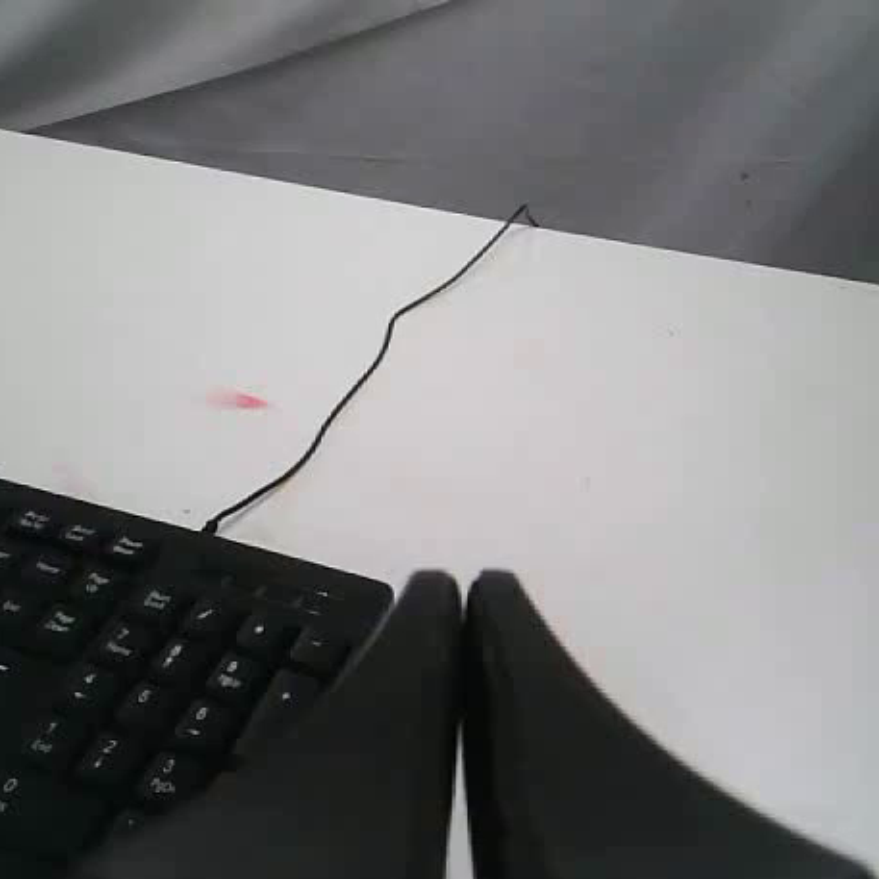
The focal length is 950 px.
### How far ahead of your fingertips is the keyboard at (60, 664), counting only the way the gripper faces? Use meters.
around 0.148 meters

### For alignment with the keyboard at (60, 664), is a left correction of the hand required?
yes

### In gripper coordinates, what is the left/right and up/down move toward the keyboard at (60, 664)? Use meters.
left: 0.119 meters, down: 0.098 meters

